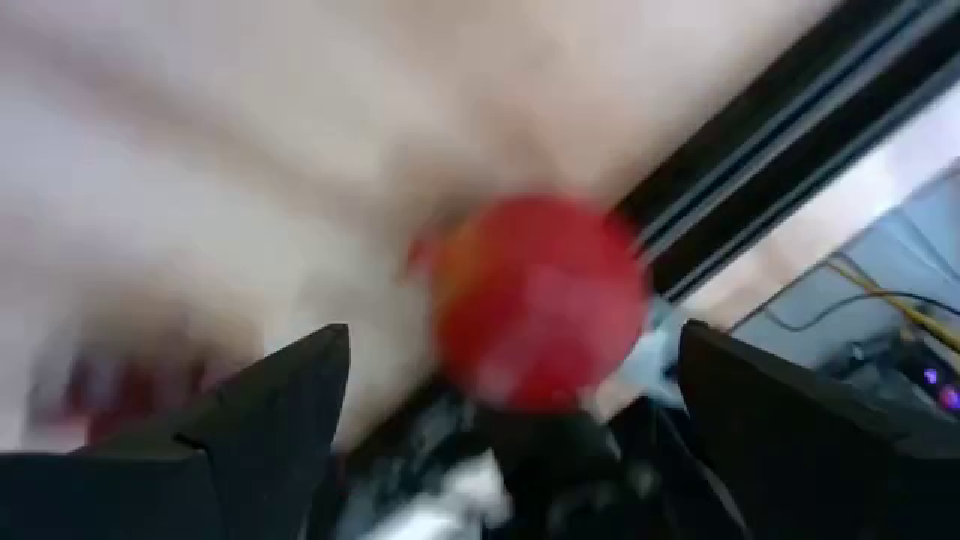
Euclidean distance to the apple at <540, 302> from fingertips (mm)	44
